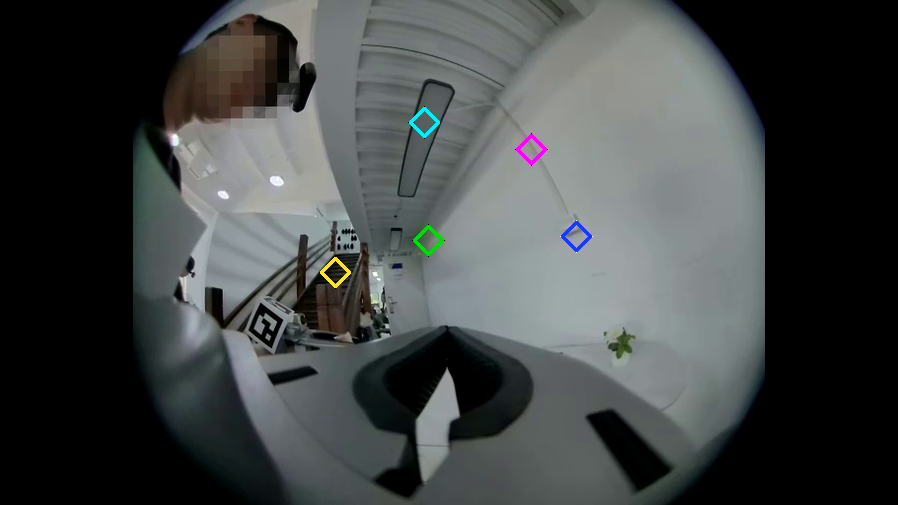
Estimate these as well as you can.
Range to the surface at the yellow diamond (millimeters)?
Roughly 3476 mm from the viewpoint.
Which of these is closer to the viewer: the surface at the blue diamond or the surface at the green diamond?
The surface at the blue diamond, it seems.
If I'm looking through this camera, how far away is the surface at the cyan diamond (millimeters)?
839 mm.
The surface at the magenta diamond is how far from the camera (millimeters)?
It's about 781 mm away.
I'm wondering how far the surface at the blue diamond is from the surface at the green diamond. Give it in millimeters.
approx 2519 mm
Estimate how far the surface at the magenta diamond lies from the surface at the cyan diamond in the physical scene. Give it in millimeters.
~746 mm
